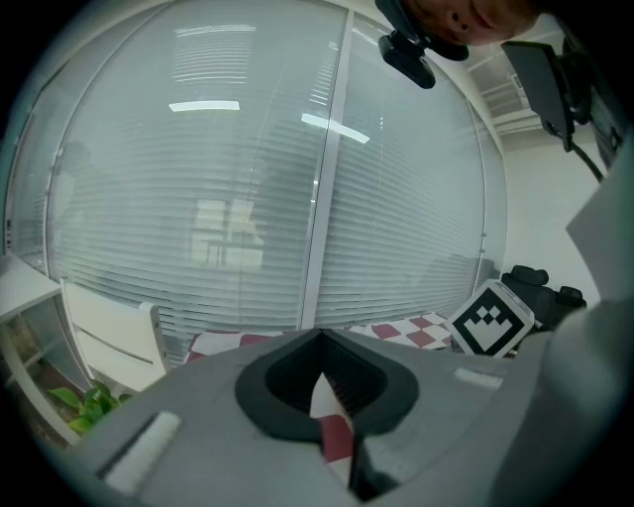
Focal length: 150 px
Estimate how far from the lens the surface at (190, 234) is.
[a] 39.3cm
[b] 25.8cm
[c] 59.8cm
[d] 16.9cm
b
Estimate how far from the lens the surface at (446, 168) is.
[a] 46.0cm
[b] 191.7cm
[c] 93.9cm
a
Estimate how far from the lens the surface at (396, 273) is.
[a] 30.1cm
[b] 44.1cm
b
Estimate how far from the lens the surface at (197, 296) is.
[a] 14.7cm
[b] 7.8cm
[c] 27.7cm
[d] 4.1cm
c
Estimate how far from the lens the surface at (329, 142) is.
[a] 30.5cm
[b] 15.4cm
a
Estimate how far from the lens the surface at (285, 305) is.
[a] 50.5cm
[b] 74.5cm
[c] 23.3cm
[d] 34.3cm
d
